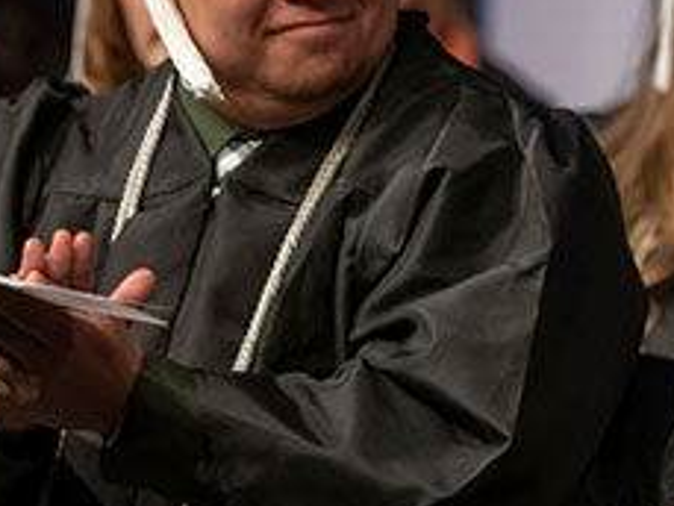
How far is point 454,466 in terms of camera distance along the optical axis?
566 centimetres

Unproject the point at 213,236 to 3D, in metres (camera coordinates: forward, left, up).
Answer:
(6.14, 0.14, 0.02)

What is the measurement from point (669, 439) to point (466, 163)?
16.2 inches

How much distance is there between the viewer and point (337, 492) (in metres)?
5.61

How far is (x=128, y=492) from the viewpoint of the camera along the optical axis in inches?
237

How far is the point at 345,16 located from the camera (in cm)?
611

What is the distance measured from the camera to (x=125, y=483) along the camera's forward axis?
5.71m

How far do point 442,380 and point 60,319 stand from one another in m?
0.47

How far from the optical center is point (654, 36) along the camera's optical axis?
327 inches

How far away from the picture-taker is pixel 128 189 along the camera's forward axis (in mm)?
6273

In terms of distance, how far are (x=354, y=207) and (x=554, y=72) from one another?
16.4 feet

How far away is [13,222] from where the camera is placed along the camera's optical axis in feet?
20.8

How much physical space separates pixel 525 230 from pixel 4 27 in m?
5.73

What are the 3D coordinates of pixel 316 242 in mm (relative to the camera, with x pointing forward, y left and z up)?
(6044, 23, 12)

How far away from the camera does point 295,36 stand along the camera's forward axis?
19.9 ft

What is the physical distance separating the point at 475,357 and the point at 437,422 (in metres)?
0.08

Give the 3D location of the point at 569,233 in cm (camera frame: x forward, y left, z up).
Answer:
(590, -26, 2)

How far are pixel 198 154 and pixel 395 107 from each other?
0.25 m
